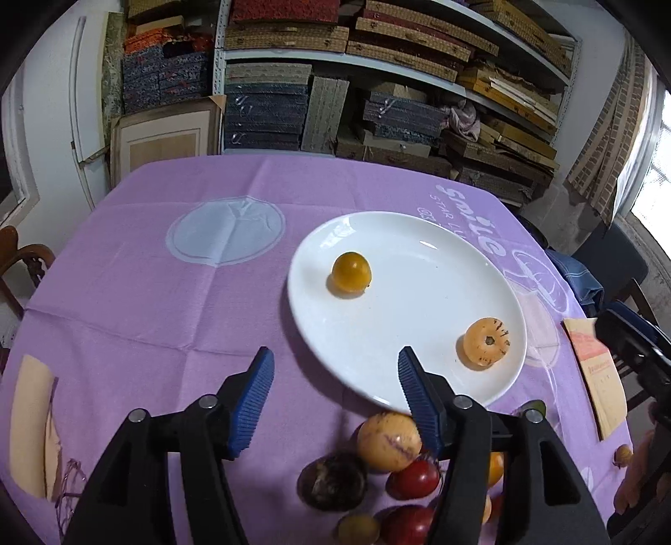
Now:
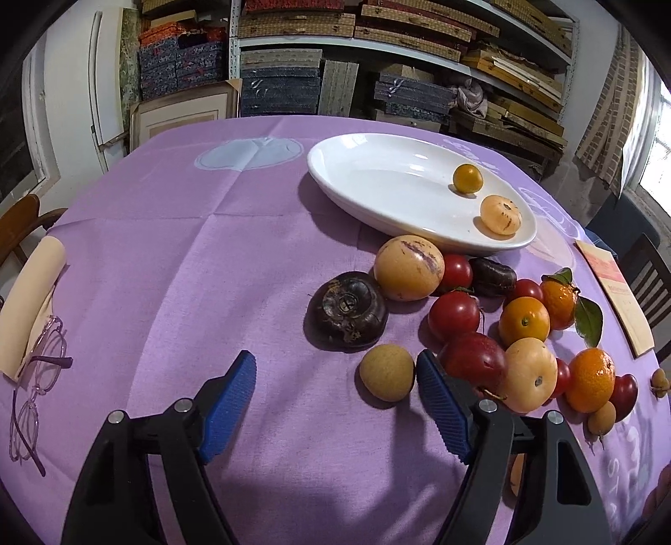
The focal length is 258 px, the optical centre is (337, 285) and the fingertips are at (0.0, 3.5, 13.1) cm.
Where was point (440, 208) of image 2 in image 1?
[428, 325]
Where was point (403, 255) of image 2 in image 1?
[384, 450]
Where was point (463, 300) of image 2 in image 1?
[426, 470]
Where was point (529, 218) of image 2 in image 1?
[519, 330]
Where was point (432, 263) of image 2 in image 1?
[409, 454]
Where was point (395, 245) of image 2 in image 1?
[378, 438]
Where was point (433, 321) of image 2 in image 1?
[401, 489]
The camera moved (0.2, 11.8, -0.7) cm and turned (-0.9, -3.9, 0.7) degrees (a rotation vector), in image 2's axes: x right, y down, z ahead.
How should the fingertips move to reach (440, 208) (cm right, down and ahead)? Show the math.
In image 1: (428, 325)
Lens distortion: too large to triangulate
Depth by eye: about 24.6 cm
Right of the camera: about 10.8 cm
Down from the camera: about -8.1 cm
From the fingertips = (right, down, depth) - fingertips = (10.8, -8.1, 24.6) - (0.0, 3.5, 13.1) = (10.8, -11.6, 11.5) cm
Would the fingertips close on that exact spot? no
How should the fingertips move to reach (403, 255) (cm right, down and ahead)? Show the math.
In image 1: (384, 450)
Lens distortion: too large to triangulate
Depth by eye: about 14.3 cm
Right of the camera: about 3.8 cm
Down from the camera: about -1.8 cm
From the fingertips = (right, down, depth) - fingertips = (3.8, -1.8, 14.3) - (0.0, 3.5, 13.1) = (3.8, -5.3, 1.2) cm
Would the fingertips close on that exact spot? no
